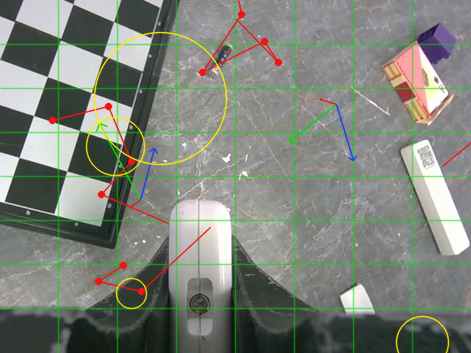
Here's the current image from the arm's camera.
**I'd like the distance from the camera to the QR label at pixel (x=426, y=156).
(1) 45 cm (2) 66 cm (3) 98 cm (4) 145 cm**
1

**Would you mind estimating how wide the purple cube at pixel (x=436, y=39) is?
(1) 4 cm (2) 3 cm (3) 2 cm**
1

